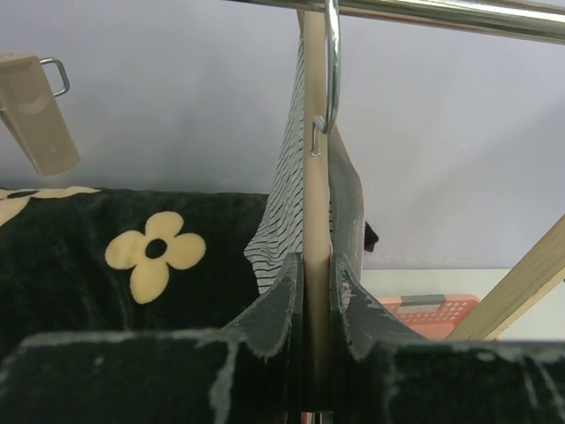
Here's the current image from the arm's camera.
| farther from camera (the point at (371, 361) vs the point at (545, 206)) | The point at (545, 206) |
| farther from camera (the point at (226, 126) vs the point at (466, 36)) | The point at (226, 126) |
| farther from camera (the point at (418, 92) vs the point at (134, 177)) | The point at (134, 177) |
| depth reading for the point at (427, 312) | 61.8cm |
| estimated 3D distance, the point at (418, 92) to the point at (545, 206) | 37.5cm |
